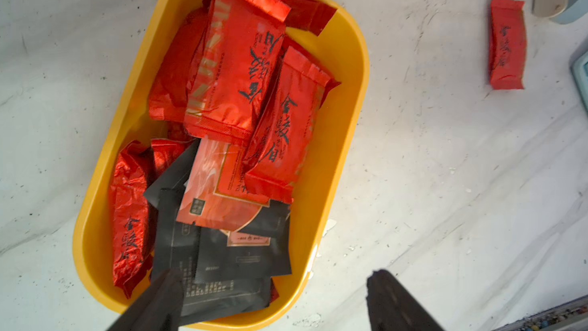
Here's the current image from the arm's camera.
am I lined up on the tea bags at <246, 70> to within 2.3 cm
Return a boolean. False
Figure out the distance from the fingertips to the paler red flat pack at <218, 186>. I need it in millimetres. Approximately 104 mm
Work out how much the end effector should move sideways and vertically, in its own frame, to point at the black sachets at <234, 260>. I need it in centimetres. Left 3.2 cm, down 7.8 cm
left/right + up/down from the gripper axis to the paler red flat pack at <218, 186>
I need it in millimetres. Left 42 mm, down 29 mm
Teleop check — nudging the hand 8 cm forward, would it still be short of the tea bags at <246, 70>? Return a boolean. True
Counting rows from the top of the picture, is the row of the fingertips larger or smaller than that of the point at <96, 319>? Smaller
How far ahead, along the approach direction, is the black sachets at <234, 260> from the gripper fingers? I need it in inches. Approximately 2.9 in
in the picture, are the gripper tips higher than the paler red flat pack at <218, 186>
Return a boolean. False
